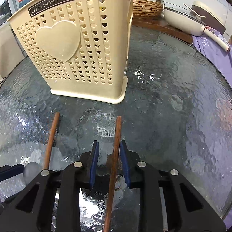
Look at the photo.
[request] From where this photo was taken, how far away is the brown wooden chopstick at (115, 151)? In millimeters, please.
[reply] 126 mm.
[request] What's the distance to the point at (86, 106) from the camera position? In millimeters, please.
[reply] 159 mm.
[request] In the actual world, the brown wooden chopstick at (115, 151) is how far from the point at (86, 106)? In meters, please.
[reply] 0.078 m.
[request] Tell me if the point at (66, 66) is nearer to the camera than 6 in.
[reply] Yes.
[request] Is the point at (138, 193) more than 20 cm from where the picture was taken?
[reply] No.
